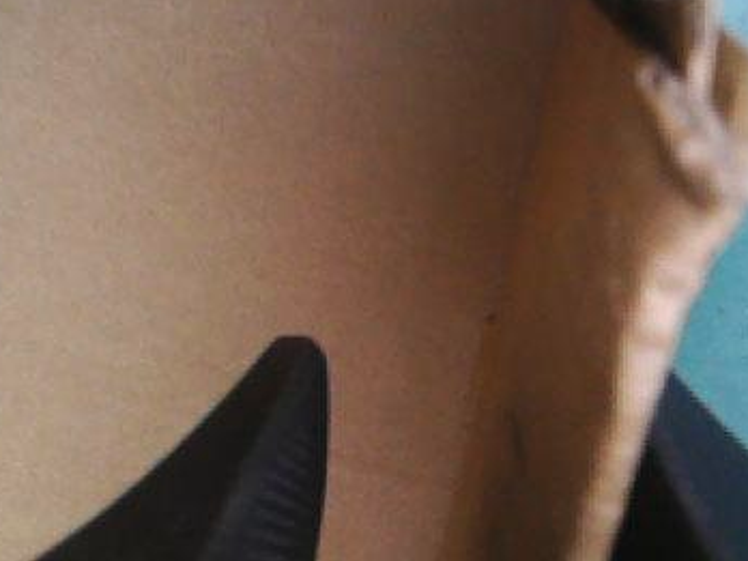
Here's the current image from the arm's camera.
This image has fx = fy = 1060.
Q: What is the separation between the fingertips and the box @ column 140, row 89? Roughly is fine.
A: 8 cm
